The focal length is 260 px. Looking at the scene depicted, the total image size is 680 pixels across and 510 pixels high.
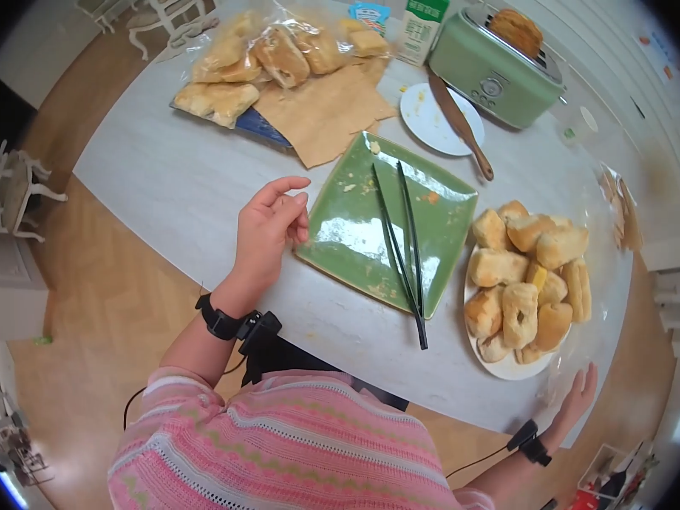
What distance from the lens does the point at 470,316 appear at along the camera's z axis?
333 mm

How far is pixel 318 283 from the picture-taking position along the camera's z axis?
373 mm

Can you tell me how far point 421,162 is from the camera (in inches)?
15.76

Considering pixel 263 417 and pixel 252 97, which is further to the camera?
pixel 252 97

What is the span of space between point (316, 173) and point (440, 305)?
291mm

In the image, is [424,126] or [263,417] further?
[424,126]

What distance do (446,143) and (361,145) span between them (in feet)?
0.551

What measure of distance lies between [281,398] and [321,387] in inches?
1.79

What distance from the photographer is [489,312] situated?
1.054ft

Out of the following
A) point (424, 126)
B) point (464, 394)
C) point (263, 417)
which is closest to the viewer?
point (263, 417)

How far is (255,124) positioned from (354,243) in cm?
26.7

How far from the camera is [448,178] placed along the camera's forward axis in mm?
397

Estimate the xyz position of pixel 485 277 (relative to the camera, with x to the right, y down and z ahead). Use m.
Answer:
(0.205, 0.031, 0.325)

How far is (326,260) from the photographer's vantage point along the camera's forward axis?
1.230 feet

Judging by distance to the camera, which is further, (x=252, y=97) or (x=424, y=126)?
(x=424, y=126)

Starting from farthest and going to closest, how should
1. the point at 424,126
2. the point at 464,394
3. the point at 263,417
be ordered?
the point at 424,126, the point at 464,394, the point at 263,417

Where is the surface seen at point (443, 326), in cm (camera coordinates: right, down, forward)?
(16.8, 11.4, 38.8)

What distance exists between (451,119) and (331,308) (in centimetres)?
41.6

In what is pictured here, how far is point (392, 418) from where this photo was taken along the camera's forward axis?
0.843 feet

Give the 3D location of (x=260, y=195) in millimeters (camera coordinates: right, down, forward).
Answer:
(-89, -67, 277)

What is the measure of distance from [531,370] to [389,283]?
341 mm

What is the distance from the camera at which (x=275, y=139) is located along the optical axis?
1.275 ft

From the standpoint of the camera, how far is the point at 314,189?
410mm
